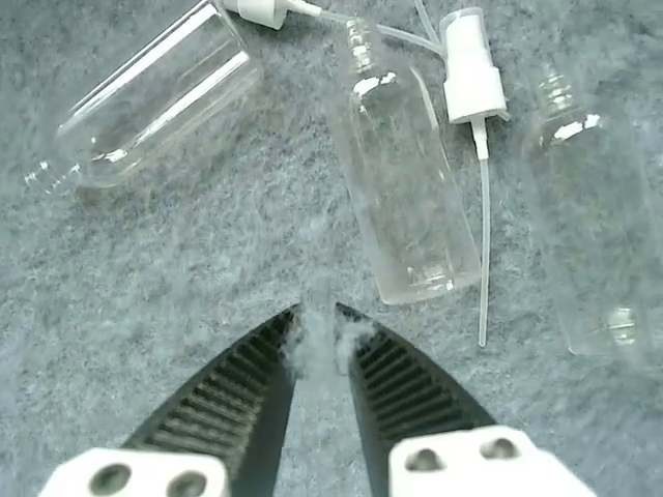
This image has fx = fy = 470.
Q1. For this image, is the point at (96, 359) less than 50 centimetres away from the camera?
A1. yes

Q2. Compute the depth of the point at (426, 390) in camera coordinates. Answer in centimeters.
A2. approximately 9.3 centimetres

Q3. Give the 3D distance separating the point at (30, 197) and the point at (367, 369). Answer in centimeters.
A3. approximately 21.0 centimetres

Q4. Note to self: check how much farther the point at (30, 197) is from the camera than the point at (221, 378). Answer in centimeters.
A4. approximately 13.3 centimetres

